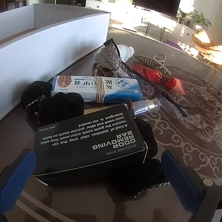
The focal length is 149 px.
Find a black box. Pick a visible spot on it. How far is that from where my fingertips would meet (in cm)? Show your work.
Where the fingertips would meet: pixel (97, 145), depth ≈ 13.1 cm
Black box: pixel (89, 145), depth ≈ 12.6 cm
Ahead = object depth - fingertip depth = 12.6 - 13.1 = -0.5 cm
Right of the fingertips ≈ -0.6 cm
Down from the fingertips ≈ -0.2 cm
Distance = √(ahead² + right² + down²) = √((-0.5)² + (-0.6)² + (-0.2)²) = 0.8 cm
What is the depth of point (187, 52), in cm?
212.7
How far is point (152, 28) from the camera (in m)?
2.40
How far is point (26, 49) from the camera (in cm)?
17.6
